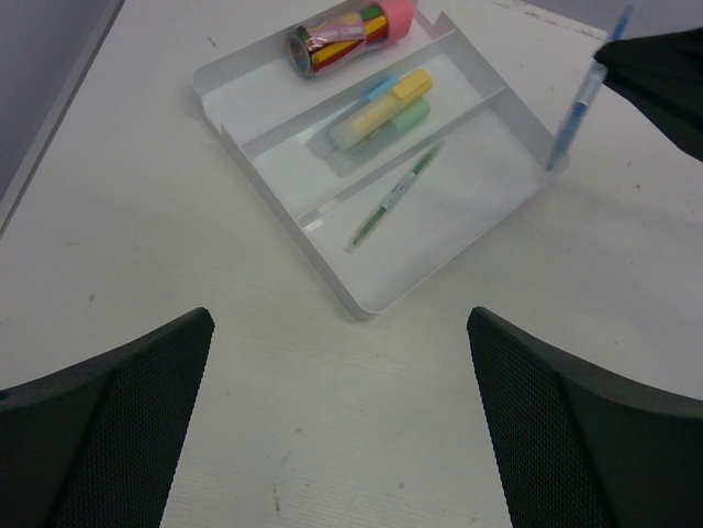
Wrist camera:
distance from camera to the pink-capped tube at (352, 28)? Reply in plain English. From where the picture was taken, the pink-capped tube at (352, 28) is about 39.8 cm away.
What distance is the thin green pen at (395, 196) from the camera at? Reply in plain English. The z-distance from the camera to the thin green pen at (395, 196) is 40.3 cm.
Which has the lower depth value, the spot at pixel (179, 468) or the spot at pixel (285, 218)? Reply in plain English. Of the two, the spot at pixel (179, 468) and the spot at pixel (285, 218), the one nearest the camera is the spot at pixel (179, 468).
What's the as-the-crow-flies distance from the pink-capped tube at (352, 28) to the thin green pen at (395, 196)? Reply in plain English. The pink-capped tube at (352, 28) and the thin green pen at (395, 196) are 16.3 cm apart.
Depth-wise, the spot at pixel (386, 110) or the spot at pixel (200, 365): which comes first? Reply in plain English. Between the spot at pixel (386, 110) and the spot at pixel (200, 365), the one more in the foreground is the spot at pixel (200, 365).
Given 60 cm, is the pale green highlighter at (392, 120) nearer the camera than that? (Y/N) Y
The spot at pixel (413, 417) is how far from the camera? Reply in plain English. From the look of it, the spot at pixel (413, 417) is 35.2 cm from the camera.
